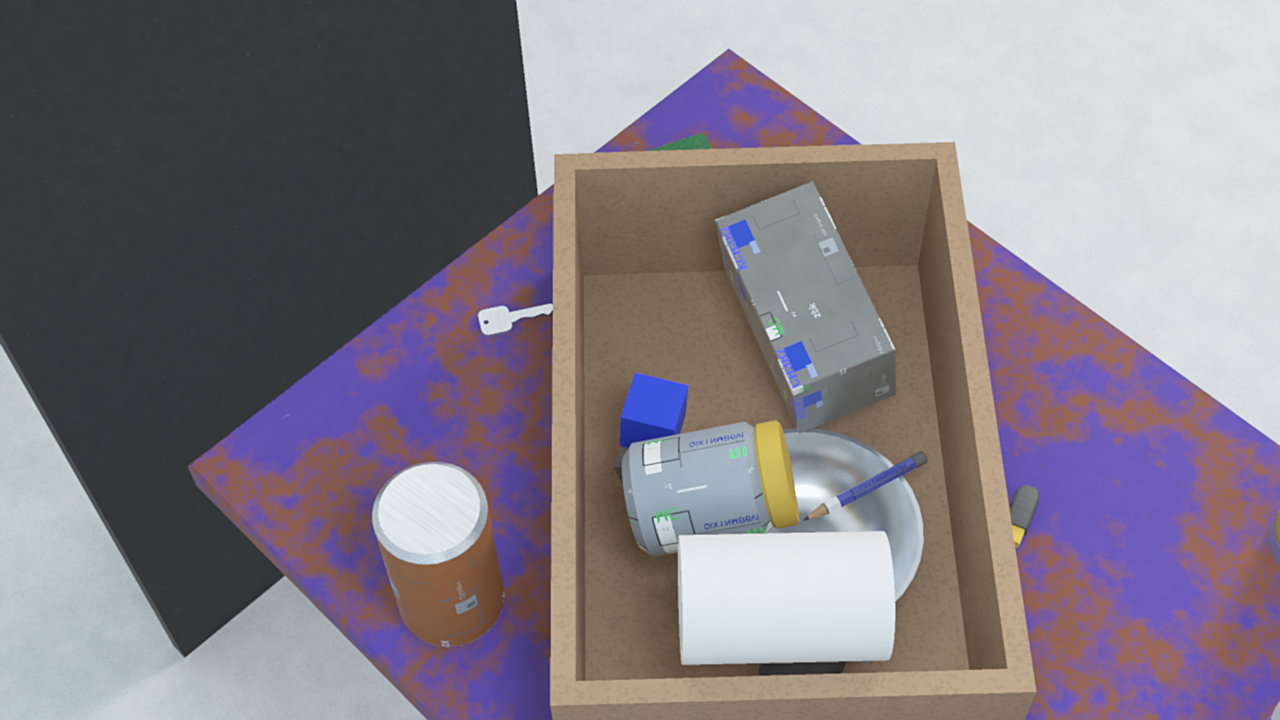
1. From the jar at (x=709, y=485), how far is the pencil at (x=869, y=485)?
~13.2 cm.
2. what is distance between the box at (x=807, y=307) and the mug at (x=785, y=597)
~22.3 cm.
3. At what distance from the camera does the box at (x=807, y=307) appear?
~111.8 cm.
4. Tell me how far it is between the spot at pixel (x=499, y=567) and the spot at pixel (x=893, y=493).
~25.0 cm.
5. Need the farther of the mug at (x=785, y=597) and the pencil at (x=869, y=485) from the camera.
The pencil.
